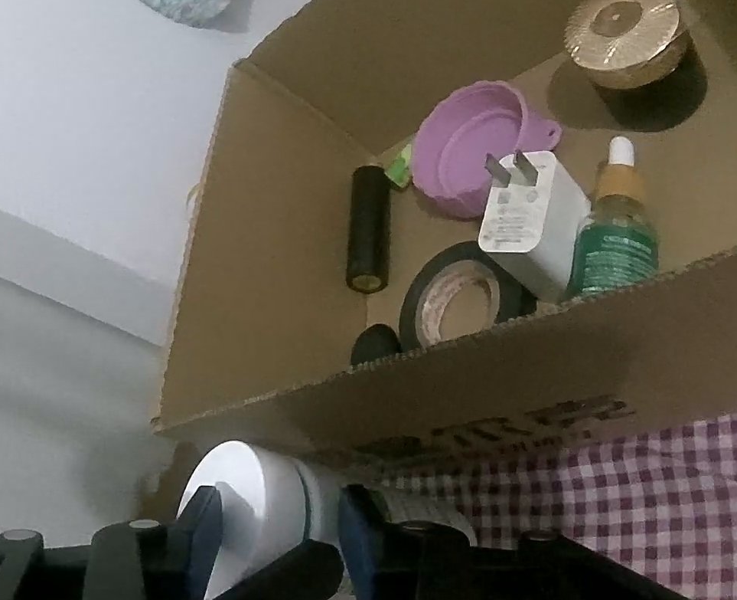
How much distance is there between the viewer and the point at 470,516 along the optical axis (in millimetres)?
215

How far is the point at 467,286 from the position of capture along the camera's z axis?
260mm

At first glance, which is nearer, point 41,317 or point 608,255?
point 608,255

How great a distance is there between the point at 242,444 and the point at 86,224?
720 mm

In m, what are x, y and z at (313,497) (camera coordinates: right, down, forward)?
(-0.013, 0.049, 0.137)

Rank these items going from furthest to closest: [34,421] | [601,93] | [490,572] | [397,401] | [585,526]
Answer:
[34,421] > [601,93] > [585,526] > [397,401] > [490,572]

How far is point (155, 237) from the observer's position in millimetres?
823

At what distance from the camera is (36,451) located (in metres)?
0.911

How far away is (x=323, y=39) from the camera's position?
285 mm

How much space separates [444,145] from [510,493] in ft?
0.575

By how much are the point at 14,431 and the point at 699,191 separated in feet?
3.537

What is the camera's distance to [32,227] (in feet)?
2.271

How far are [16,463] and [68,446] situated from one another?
0.114 meters

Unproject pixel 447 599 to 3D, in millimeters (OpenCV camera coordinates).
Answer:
(12, 40, 69)

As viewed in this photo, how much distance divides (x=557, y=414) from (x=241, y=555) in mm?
95

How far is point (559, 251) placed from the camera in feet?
0.652

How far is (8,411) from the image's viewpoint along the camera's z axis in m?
0.882

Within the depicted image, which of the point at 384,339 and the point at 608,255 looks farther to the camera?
the point at 384,339

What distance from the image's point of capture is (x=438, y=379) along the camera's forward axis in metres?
0.136

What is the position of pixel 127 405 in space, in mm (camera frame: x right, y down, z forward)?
(-488, 211, 1072)

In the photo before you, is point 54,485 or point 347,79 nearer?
point 347,79

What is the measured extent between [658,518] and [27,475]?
1059mm

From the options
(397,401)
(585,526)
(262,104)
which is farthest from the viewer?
(262,104)
